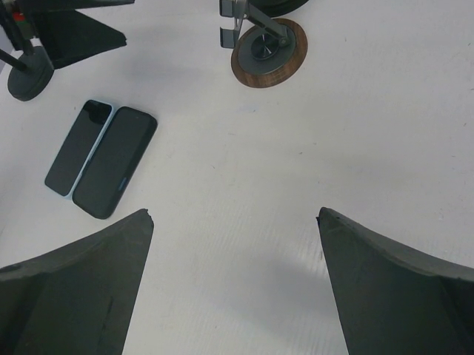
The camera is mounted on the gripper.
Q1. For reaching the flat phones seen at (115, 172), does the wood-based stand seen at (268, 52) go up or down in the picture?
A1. down

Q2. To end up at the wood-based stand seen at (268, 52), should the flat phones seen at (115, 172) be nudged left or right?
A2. right

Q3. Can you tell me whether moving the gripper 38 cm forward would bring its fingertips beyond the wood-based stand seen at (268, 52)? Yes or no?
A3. yes

